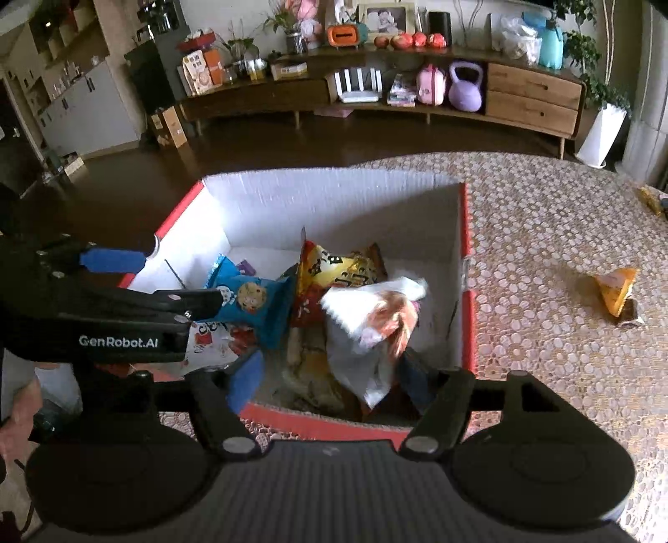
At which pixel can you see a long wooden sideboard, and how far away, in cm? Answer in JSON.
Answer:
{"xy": [306, 91], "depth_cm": 156.4}

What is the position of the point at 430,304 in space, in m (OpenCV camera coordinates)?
(0.098, 0.025, 0.298)

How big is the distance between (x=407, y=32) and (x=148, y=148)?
2.25 m

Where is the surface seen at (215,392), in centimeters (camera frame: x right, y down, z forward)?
(-3.2, 3.1, 7.8)

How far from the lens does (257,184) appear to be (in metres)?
0.32

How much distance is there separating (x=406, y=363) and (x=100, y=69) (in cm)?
321.2

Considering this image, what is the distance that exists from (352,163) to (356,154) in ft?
0.28

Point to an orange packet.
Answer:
(617,287)

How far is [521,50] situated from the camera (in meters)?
0.96

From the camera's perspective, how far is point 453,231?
28.7 cm

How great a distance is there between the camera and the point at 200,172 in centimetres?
167.8

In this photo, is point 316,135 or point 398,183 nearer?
point 398,183

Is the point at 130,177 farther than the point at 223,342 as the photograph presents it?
Yes

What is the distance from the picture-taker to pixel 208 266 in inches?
13.97

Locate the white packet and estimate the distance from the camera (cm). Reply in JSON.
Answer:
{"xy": [368, 334], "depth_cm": 13.4}

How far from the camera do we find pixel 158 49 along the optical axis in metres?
1.50

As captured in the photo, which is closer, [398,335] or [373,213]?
[398,335]

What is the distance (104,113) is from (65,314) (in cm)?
333.9

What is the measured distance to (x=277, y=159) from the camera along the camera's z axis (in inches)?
62.08

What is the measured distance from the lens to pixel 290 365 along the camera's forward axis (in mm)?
246
